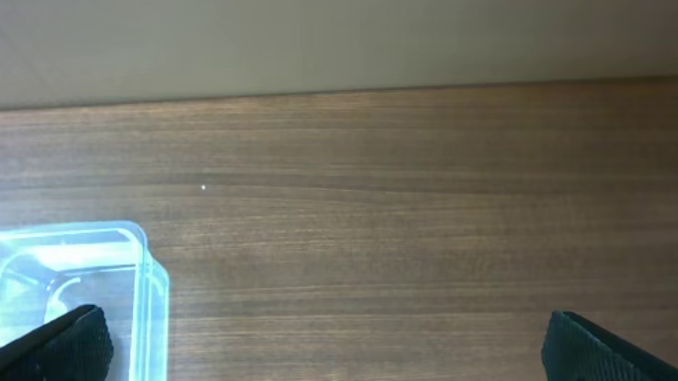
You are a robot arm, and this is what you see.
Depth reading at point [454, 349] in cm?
41.4
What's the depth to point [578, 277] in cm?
44.6
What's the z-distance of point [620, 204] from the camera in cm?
47.9
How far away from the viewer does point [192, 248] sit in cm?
43.2
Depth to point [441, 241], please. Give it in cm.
45.1
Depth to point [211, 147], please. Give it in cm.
47.4
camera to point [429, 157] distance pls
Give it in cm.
48.6
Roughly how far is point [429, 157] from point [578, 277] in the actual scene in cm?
18.6
